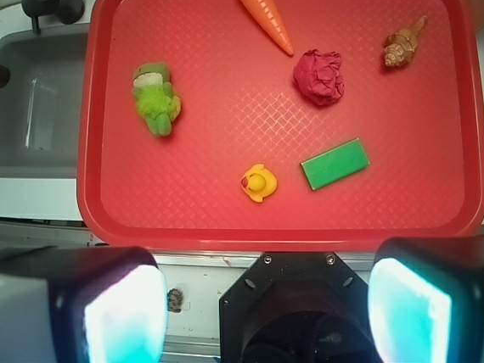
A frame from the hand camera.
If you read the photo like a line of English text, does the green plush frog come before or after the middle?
before
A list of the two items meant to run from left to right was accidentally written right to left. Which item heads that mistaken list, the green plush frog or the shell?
the shell
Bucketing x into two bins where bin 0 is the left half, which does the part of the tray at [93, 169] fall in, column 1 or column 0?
column 0
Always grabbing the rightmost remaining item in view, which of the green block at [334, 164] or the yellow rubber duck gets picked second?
the yellow rubber duck
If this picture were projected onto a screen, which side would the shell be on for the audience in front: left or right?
right
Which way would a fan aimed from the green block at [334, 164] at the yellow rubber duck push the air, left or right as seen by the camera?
left
